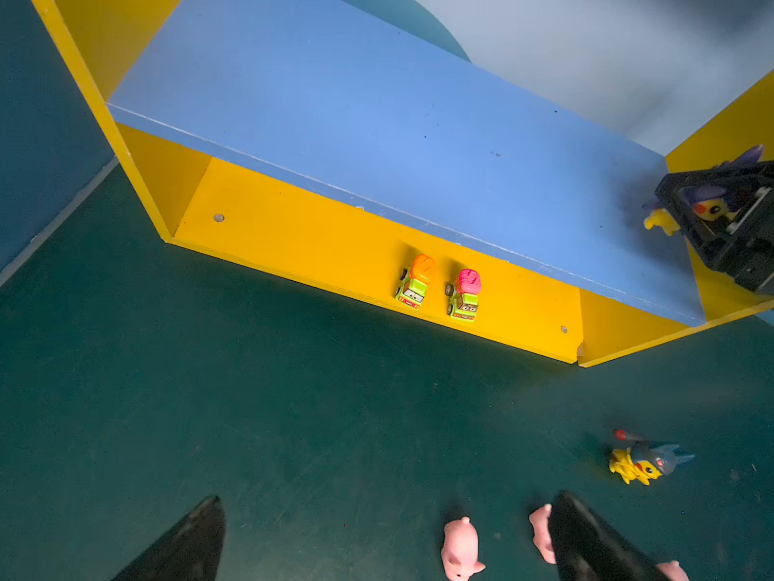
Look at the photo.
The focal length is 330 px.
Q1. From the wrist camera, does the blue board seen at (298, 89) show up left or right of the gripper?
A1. Left

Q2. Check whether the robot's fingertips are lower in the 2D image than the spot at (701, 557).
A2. No

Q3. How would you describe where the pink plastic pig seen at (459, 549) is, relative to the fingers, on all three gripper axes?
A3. 2.5 in to the right, 8.2 in down, 4.1 in forward

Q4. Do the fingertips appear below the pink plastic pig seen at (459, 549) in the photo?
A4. No

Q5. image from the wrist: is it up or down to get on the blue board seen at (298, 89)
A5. Up

